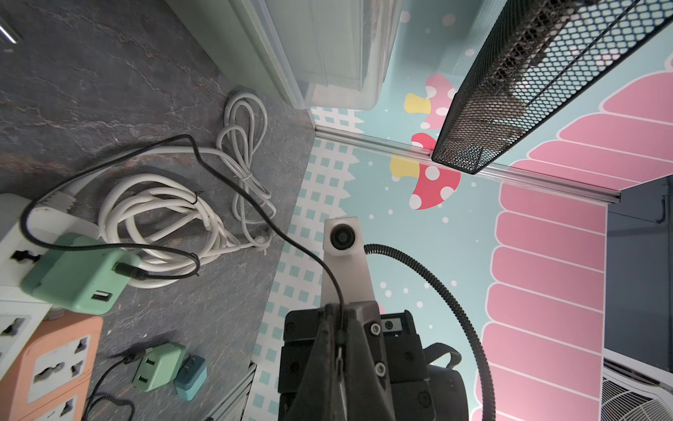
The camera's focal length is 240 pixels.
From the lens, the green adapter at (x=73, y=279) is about 15.0 cm away.
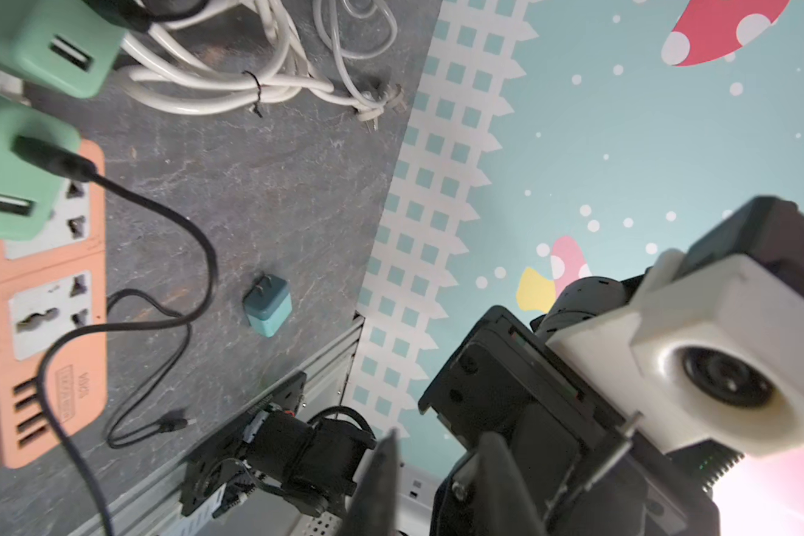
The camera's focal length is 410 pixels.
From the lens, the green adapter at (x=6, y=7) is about 12.3 cm away.
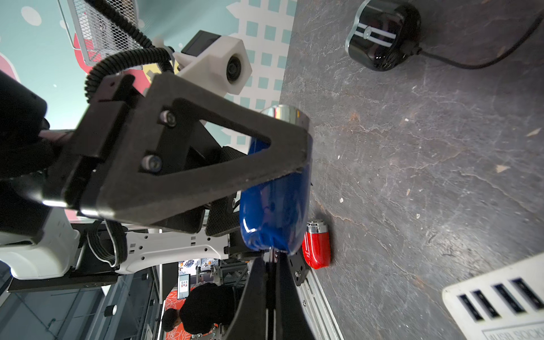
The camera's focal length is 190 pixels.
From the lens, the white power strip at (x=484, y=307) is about 11.2 cm away.
